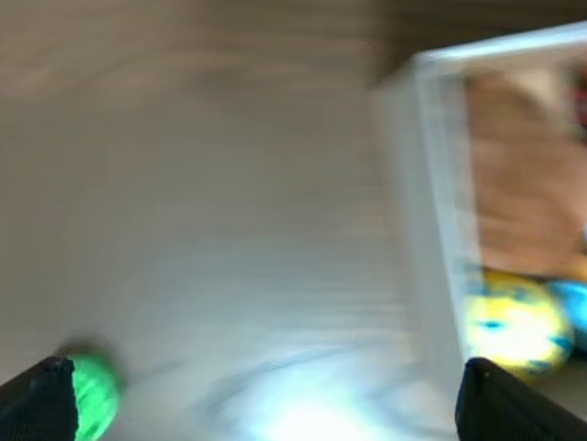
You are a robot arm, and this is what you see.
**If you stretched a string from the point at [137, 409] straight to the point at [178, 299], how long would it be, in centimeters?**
~7.8 centimeters

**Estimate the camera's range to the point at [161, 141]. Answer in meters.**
0.322 meters from the camera.

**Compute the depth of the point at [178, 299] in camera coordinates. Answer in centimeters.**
Estimated at 32.9 centimeters.

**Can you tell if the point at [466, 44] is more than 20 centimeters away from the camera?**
Yes.

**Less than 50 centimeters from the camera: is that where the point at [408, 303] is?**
Yes.

